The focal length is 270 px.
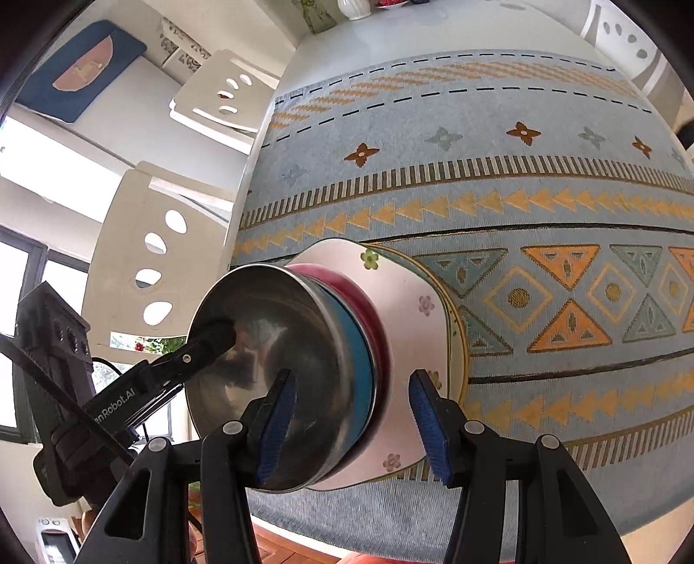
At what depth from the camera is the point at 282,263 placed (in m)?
0.29

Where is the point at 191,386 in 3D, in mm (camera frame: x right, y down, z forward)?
(-101, 50, 143)

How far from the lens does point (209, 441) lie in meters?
0.07

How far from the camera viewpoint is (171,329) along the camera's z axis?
1.260ft

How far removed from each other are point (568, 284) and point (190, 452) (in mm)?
264

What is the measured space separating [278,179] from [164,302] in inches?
11.05

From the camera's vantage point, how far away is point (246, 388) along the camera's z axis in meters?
0.16

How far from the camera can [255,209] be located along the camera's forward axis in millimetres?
339

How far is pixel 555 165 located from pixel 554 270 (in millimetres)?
123

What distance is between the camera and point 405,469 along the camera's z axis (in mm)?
150

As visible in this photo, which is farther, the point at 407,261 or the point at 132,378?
the point at 407,261

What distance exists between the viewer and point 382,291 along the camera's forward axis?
0.19m

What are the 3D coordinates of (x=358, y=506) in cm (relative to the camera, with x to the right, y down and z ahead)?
(0.8, 18.6, 20.0)

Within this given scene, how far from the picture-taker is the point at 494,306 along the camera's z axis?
0.20 m

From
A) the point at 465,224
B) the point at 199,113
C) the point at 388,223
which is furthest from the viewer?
the point at 199,113

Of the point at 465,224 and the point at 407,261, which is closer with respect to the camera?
the point at 407,261

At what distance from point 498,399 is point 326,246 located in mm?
184

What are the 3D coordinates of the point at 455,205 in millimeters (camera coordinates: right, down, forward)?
(99, -96, 225)

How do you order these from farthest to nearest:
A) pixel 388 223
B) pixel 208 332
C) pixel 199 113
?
pixel 199 113
pixel 388 223
pixel 208 332

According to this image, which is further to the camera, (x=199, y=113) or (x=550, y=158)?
(x=199, y=113)

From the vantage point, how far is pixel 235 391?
0.517ft

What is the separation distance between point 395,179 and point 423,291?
0.15m

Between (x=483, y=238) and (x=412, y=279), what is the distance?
0.09 meters
